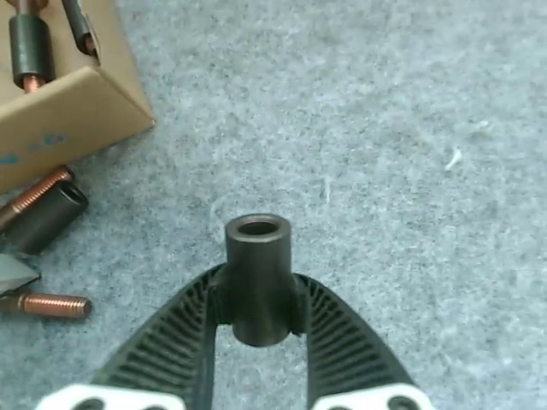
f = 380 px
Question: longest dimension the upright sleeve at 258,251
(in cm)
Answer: Approx. 3.8cm.

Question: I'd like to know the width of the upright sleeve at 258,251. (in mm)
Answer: Approx. 22mm.

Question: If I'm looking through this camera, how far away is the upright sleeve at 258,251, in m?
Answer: Approx. 0.102m.

